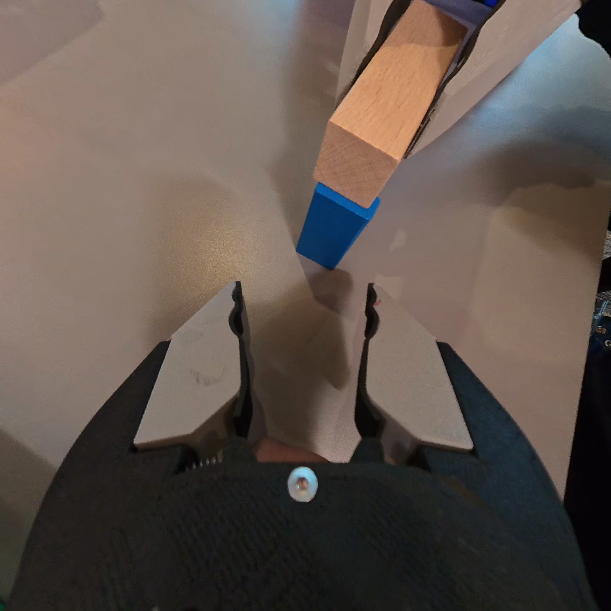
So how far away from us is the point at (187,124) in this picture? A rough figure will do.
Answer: approximately 7 inches
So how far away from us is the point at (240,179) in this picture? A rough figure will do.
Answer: approximately 7 inches
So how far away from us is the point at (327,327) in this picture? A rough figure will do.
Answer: approximately 7 inches
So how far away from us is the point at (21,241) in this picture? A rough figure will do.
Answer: approximately 6 inches
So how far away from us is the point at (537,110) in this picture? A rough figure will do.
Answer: approximately 10 inches
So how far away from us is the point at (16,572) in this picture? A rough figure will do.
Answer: approximately 5 inches
